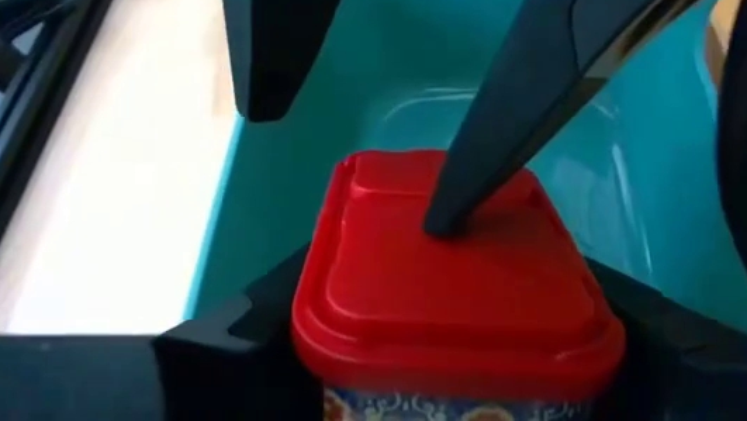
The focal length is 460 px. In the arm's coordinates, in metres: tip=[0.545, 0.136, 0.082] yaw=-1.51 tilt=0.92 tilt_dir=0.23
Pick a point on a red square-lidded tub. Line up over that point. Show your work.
Red square-lidded tub: at (455, 285)
Where the gripper would land: (426, 251)
Gap right in the picture ≈ 0.009 m
Gap up in the picture ≈ -0.021 m
Picture right, in the arm's axes = (cos(yaw), sin(yaw)) = (cos(-1.51), sin(-1.51)) = (0.061, -0.998)
Picture up, in the arm's axes = (-sin(yaw), cos(yaw)) = (0.998, 0.061)
Move = gap right × picture right + gap up × picture up = 0.009 × (0.061, -0.998) + (-0.021) × (0.998, 0.061) = (-0.020, -0.010) m
Target = tip + move = (0.545, 0.136) + (-0.020, -0.010) = (0.525, 0.126) m
Length of the move = √((-0.020)² + (-0.010)²) = 0.022 m
Lined up already (within 0.02 m)? 0.022 ≥ 0.02, so no
